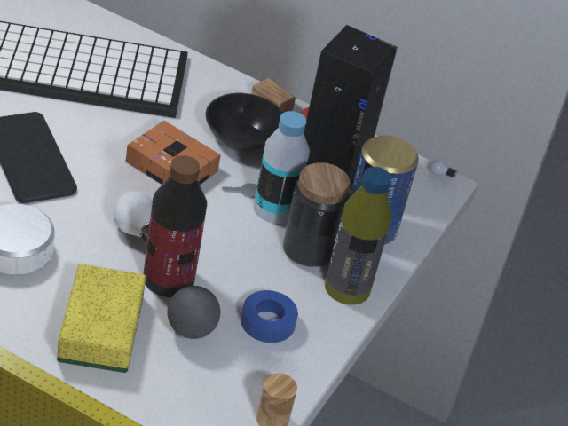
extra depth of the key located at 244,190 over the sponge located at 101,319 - 0.23 m
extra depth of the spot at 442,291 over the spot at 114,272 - 0.90 m
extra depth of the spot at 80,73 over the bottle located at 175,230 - 0.31 m
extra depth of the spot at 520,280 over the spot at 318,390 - 1.42 m
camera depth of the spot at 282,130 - 1.58 m
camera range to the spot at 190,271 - 1.53 m
